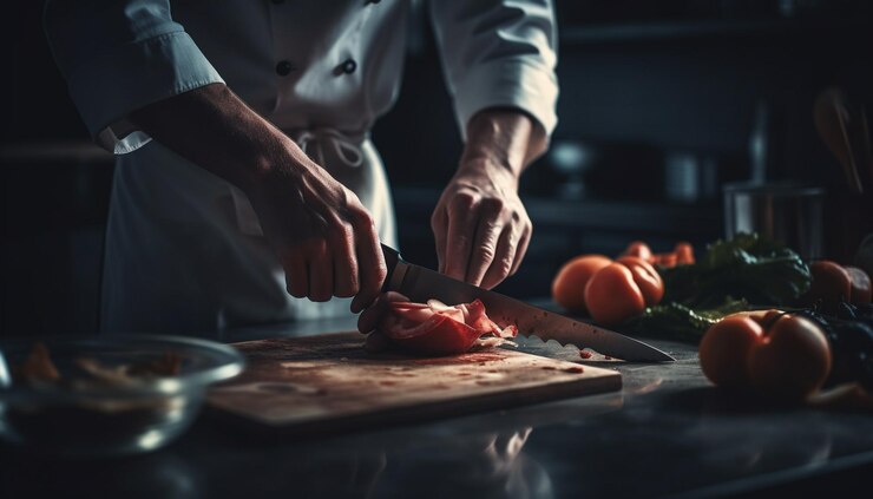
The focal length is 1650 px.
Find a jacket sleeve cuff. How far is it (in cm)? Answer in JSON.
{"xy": [136, 85], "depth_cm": 124.8}
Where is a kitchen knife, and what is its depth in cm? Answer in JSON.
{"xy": [512, 310], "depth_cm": 128.9}
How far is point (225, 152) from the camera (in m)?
1.24
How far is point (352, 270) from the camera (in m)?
1.24
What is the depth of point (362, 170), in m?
1.58
